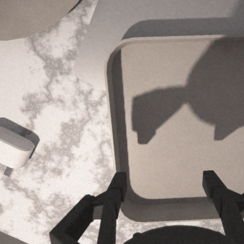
tip-to-plug at pixel <5, 149> offset: 6.0 inches left, then 0.6 inches up, then 0.9 inches forward.
